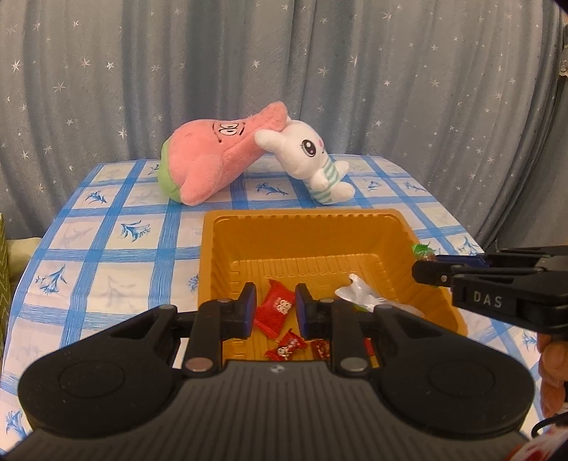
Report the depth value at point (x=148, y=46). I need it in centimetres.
44.0 cm.
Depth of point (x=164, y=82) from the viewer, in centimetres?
51.4 cm.
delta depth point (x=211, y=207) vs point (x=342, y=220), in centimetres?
9.8 cm.
